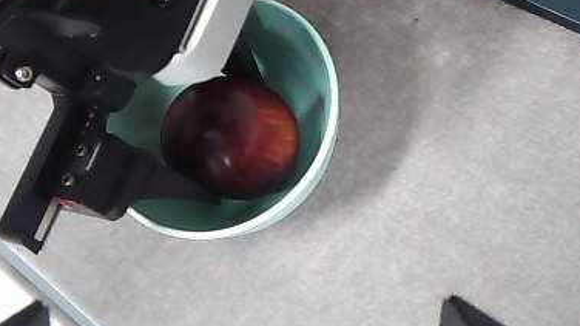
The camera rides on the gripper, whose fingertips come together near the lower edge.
Prompt: gripper to the bowl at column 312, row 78: go left or go right?
Response: Right

Prompt: What's the fingertip-to-target distance if the target is the plum (inches)?
Response: ~7.5 inches

Prompt: What forward advance puts the fingertips level with the bowl (inches)?
Response: ~8.7 inches

